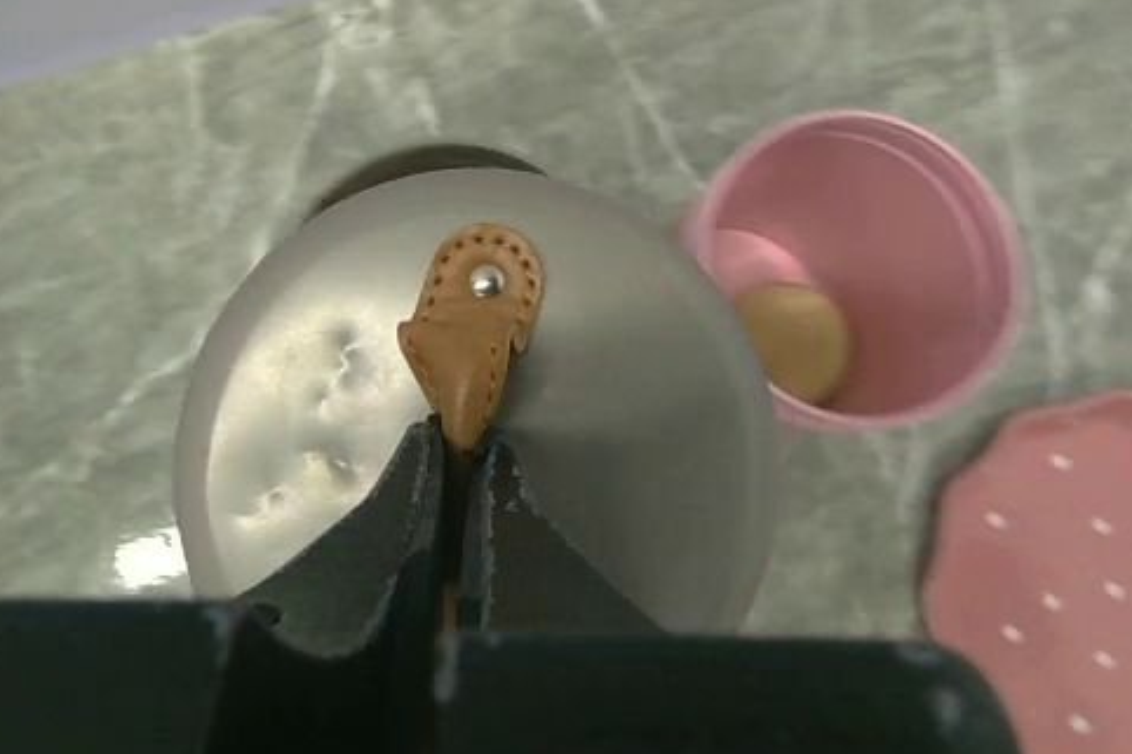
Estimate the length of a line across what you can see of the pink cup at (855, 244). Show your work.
Physical span ≈ 10.5 cm
Opposite edges: (787, 124), (948, 407)
Span in pixels = sqrt((948 - 787)^2 + (407 - 124)^2) = 326 px
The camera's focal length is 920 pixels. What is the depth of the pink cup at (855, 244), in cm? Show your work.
Distance from the camera = focal length * physical span / span in pixels = 920 * 10.5 / 326 = 29.6 cm
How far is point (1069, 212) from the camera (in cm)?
46.8
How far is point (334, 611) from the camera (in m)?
0.08
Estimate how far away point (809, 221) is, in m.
0.40
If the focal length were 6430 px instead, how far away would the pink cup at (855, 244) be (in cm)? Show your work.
Distance from the camera = focal length * physical span / span in pixels = 6430 * 10.5 / 326 = 207.1 cm
